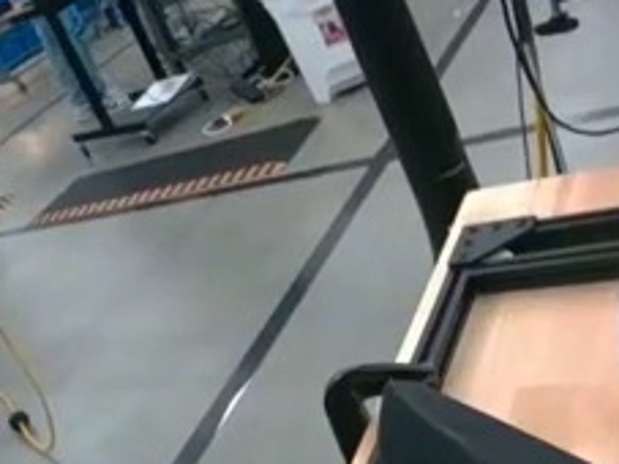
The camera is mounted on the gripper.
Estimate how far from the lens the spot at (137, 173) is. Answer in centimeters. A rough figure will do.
421
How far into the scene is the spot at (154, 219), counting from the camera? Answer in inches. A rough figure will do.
144
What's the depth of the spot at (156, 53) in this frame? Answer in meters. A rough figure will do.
4.98
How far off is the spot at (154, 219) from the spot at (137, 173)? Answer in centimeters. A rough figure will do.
63
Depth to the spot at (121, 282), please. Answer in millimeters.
3224
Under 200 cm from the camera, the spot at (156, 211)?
No
